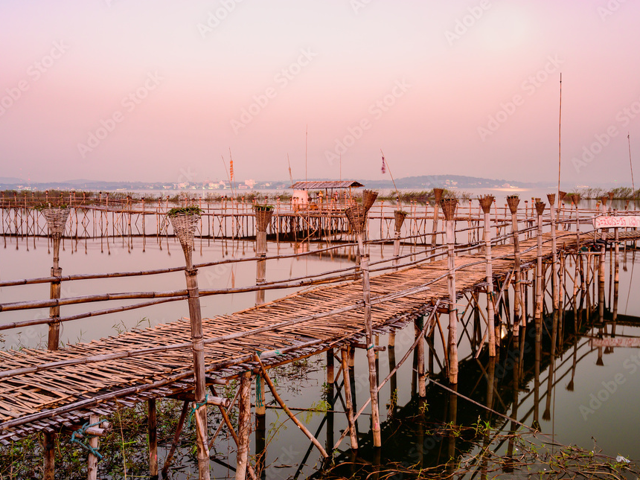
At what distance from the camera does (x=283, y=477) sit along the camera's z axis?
5.09m

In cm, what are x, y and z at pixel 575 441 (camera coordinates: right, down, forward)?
(311, 245, 609)

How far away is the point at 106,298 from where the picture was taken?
138 inches

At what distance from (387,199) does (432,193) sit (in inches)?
364

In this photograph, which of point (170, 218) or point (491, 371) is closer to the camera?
point (170, 218)

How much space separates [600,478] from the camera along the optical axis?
4817mm

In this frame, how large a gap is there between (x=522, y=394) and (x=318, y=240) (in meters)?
15.9

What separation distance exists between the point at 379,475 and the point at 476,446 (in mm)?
1496

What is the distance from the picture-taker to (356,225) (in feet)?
16.4

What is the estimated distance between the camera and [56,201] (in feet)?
91.1

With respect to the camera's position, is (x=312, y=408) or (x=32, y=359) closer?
(x=32, y=359)

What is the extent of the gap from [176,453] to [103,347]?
60.7 inches

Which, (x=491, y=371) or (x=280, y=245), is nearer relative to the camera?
(x=491, y=371)

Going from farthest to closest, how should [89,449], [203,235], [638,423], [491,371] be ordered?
[203,235] → [491,371] → [638,423] → [89,449]

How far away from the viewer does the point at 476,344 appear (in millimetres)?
9682

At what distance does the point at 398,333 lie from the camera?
10.6 metres

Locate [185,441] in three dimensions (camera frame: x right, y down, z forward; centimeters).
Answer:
(-145, 218, 539)

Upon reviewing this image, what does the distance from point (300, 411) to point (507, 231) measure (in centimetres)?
1723

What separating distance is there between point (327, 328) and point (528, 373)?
16.0ft

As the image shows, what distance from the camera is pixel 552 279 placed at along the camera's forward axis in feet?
34.2

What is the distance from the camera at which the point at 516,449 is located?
18.8 ft

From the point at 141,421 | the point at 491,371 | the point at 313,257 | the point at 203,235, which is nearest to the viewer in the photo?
the point at 141,421

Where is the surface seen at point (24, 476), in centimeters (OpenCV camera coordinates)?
(-267, 214, 450)
